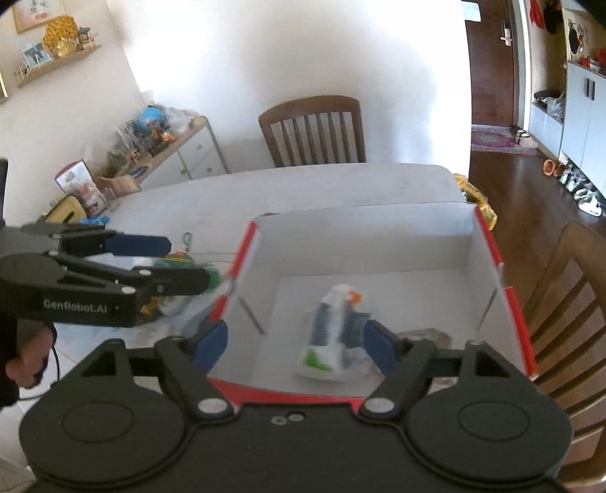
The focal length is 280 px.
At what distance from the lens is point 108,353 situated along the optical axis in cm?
7.2

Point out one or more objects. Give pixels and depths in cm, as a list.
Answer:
- box (488,273): 23.8 cm

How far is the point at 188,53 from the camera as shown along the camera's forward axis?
3.359 ft

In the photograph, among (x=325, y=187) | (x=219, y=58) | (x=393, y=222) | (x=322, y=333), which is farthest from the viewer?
(x=219, y=58)

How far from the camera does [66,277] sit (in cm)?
10.2

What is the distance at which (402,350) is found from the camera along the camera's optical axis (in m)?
0.09

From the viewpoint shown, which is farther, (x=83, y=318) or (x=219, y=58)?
(x=219, y=58)

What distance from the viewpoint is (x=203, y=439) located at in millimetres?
45

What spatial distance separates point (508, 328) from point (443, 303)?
0.13m

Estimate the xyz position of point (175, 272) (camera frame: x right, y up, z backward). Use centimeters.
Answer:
(-7.3, -0.8, -15.9)

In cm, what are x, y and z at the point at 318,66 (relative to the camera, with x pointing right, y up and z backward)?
(9.5, 82.8, -100.6)

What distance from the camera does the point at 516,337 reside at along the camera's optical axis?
16.7 centimetres

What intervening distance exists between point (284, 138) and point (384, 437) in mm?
1313

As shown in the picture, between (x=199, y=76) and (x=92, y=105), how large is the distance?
55.3 centimetres

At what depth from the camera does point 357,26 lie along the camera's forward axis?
83.3cm

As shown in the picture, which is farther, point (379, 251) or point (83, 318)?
point (379, 251)

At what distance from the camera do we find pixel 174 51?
101.6 centimetres

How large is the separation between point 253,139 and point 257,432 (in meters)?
1.45
